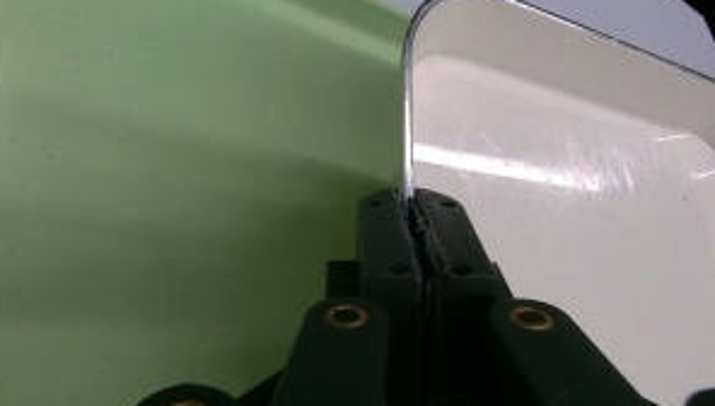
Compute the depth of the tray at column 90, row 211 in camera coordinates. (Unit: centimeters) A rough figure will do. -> Estimated at 12 centimetres.
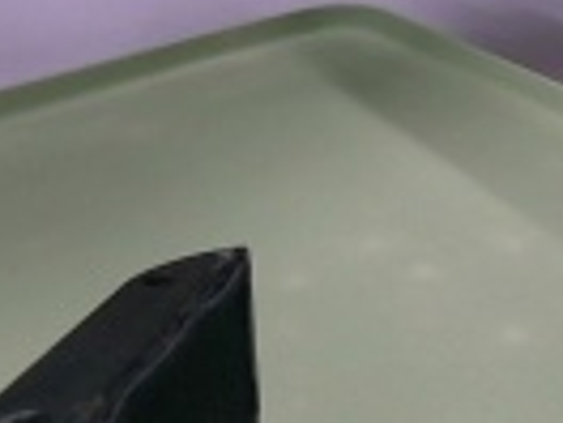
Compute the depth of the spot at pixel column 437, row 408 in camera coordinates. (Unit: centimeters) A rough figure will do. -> Estimated at 26 centimetres.
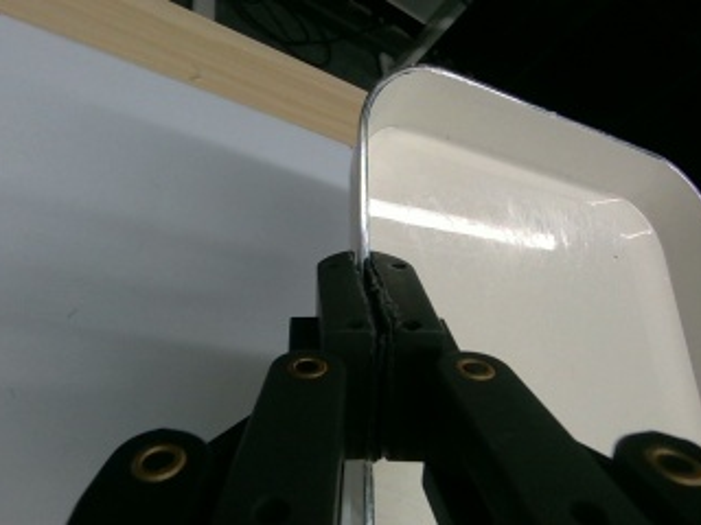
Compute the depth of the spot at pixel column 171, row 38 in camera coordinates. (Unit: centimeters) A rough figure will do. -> Estimated at 29 centimetres.
